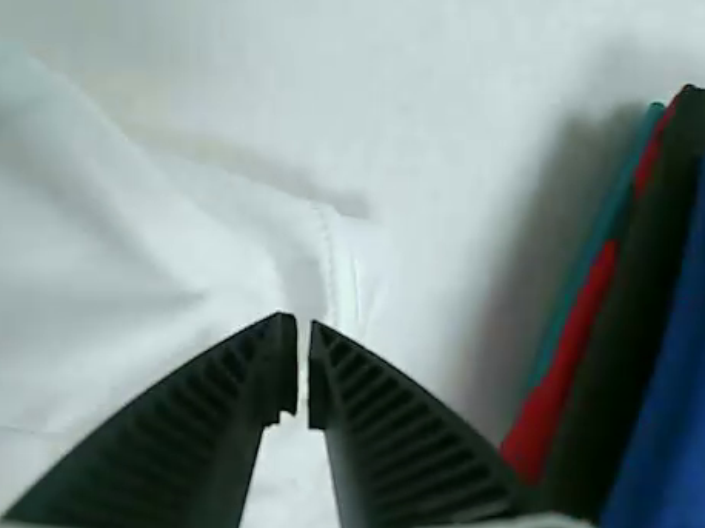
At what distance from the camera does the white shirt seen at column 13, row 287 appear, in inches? Around 7.8 in
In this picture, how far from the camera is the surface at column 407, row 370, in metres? Around 0.219 m
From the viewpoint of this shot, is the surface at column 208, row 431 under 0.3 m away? Yes
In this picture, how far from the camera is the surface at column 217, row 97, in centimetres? Around 20.2 cm
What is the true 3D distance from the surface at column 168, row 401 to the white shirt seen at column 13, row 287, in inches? Around 4.5 in
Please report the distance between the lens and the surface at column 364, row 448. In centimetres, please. Around 10.0 cm
